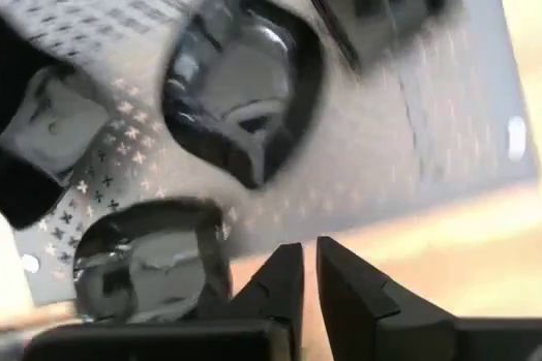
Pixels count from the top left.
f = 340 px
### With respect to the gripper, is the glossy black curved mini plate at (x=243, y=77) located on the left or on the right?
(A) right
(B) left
B

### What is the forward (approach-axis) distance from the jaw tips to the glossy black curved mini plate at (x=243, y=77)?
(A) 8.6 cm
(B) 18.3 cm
A

